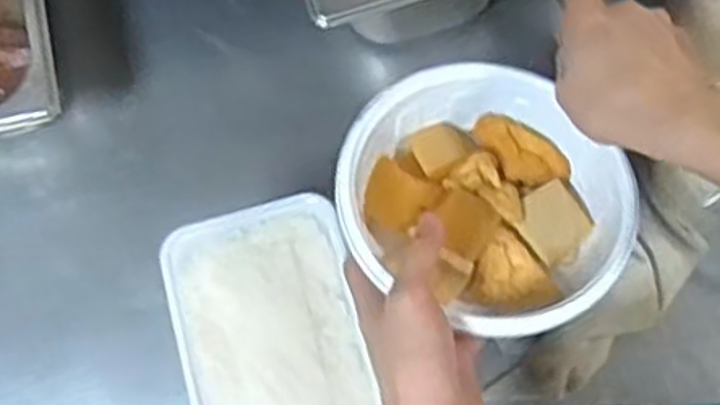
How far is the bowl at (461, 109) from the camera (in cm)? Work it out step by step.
Endpoints: (334, 200), (639, 200)
True size ≈ 18.3 cm
Size in the image = 639 - 334 = 305 px
Focal length ≈ 930 px
Depth = focal length × true size / size in the image = 930 × 18.3 / 305 = 55.8 cm
